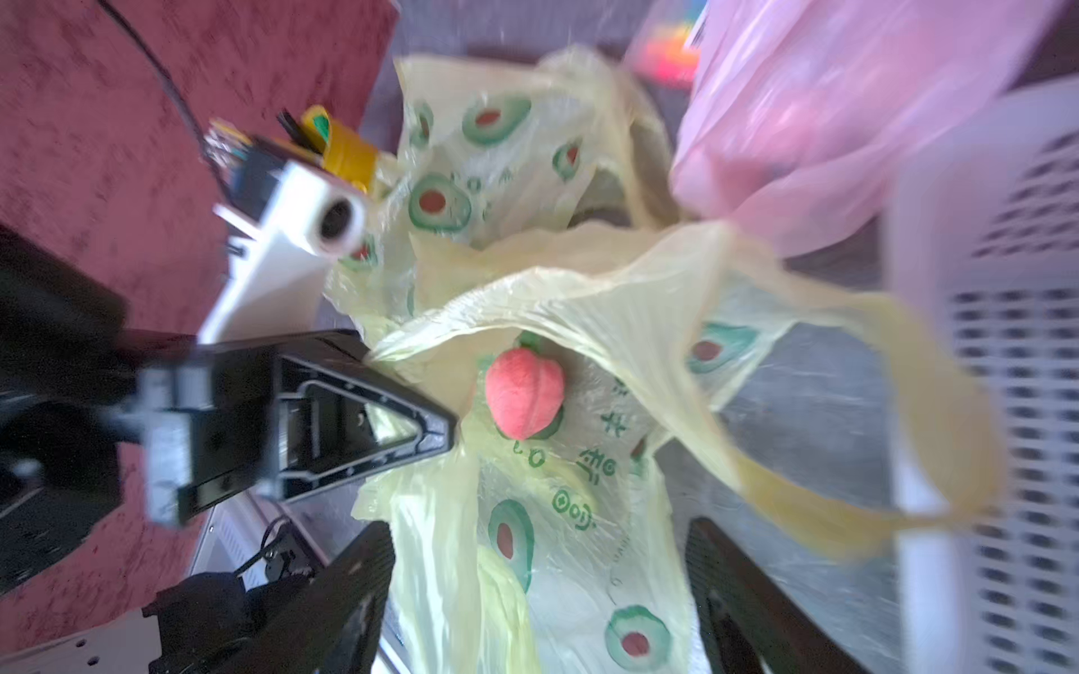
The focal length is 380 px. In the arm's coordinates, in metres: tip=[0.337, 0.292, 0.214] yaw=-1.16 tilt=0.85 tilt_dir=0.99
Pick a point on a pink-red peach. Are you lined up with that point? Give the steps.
Pink-red peach: pixel (523, 392)
Spot straight below the gripper: (693, 466)
Error right in the image ≈ -0.094 m
Error up in the image ≈ 0.047 m
Image right, in the arm's axes = (cos(yaw), sin(yaw)) = (cos(-1.16), sin(-1.16)) = (0.399, -0.917)
Image up, in the arm's axes = (-sin(yaw), cos(yaw)) = (0.917, 0.399)
Move = error right × image right + error up × image up = -0.094 × (0.399, -0.917) + 0.047 × (0.917, 0.399) = (0.006, 0.105) m
New position = tip + move = (0.337, 0.292) + (0.006, 0.105) = (0.343, 0.397) m
Distance to move = √(0.006² + 0.105²) = 0.105 m
Lined up (within 0.02 m)? 0.105 ≥ 0.02, so no
